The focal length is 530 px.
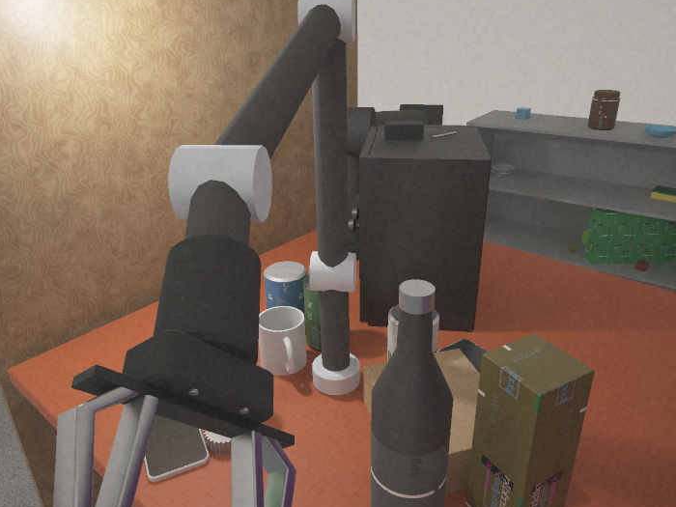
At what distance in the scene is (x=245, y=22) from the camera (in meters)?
1.051

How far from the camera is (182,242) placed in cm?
31.2

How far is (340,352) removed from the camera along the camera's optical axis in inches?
29.87

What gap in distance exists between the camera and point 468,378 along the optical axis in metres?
0.710

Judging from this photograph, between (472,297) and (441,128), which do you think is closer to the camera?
(472,297)

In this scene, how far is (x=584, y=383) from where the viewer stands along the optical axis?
486 millimetres

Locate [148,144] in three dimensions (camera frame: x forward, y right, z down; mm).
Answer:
(960, -347, -199)

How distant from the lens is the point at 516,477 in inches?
20.06

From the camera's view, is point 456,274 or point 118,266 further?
point 118,266

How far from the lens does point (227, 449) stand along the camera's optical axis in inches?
26.64

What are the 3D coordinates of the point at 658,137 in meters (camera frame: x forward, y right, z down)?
(1.609, 0.977, -0.354)

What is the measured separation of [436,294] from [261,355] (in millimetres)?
308

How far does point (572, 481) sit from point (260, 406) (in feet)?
1.669

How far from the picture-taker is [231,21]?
1025mm

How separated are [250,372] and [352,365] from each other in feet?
1.673

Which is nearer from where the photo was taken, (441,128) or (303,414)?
(303,414)

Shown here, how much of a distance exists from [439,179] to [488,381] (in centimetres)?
38.1
